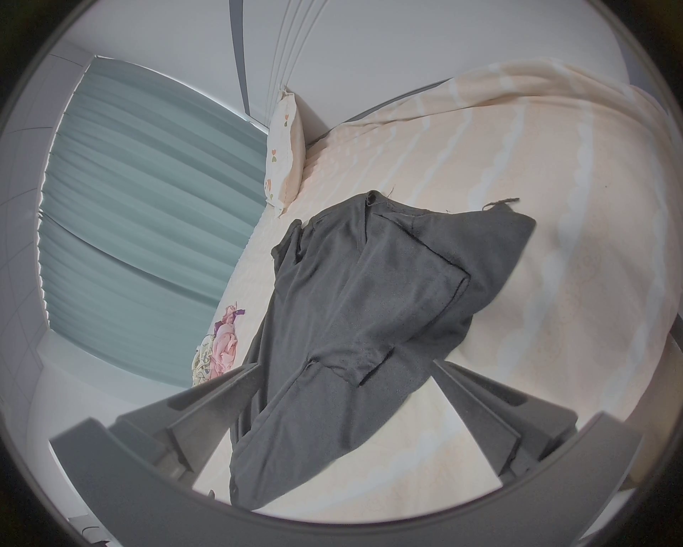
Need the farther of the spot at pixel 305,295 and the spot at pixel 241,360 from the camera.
the spot at pixel 241,360
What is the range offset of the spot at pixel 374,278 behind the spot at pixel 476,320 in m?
0.067 m
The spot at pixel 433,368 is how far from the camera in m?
0.086 m
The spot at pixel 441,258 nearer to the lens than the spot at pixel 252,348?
yes
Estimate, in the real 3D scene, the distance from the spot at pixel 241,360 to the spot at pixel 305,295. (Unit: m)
0.320 m
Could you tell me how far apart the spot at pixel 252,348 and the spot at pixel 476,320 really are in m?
0.380 m
